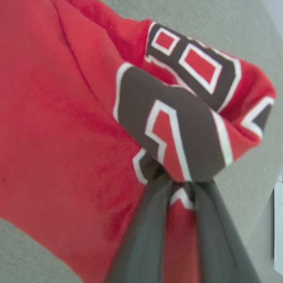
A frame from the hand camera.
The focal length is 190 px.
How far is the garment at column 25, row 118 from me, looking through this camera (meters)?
About 0.149 m.
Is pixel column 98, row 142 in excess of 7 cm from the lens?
Yep.
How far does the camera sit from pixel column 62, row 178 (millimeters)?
About 155 mm.
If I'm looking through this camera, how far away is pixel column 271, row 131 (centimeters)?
About 28.0 cm.
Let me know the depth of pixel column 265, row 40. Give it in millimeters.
About 256 mm.
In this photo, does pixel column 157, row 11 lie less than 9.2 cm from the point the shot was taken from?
Nope.
